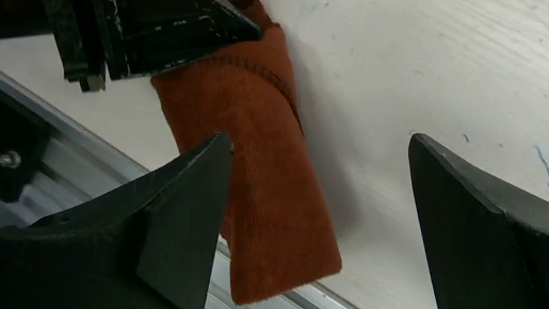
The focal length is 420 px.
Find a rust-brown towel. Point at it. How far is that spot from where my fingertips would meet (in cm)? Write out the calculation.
Where the fingertips would meet: at (319, 143), depth: about 14.9 cm
Rust-brown towel: at (237, 92), depth: about 22.4 cm
Forward = object depth - fingertip depth = 22.4 - 14.9 = 7.5 cm
Right of the fingertips: about -4.4 cm
Down from the fingertips: about -1.8 cm
Distance = sqrt(forward^2 + right^2 + down^2) = sqrt(7.5^2 + (-4.4)^2 + (-1.8)^2) = 8.9 cm
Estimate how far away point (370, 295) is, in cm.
26.3
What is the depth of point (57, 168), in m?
0.319
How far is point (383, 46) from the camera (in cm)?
25.4
